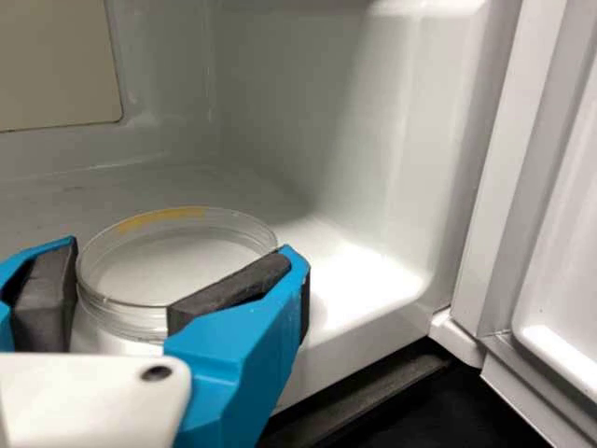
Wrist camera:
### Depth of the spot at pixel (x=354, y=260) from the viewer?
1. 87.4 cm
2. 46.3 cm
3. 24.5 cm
3.

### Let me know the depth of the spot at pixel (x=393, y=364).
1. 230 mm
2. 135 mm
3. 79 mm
1.

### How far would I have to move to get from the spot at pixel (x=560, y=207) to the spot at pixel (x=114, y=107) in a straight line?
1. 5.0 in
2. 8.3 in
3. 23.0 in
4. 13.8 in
4.

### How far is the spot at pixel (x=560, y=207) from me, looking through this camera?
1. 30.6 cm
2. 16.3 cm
2.

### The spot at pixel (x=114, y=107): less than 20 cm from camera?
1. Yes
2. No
2.

